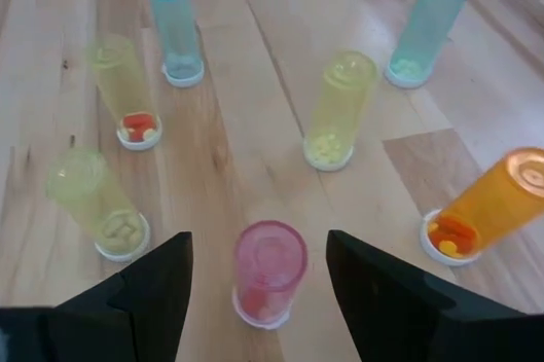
**Poking the small orange translucent pill bottle at (512, 194) so it drifts away from the pink bottle at (269, 250): right or left side, as the camera sees it?**
left

**If this photo were printed on thin paper and held up to a light, would the pink bottle at (269, 250) look to the left or right of the small orange translucent pill bottle at (512, 194) when seen from the front?**
left

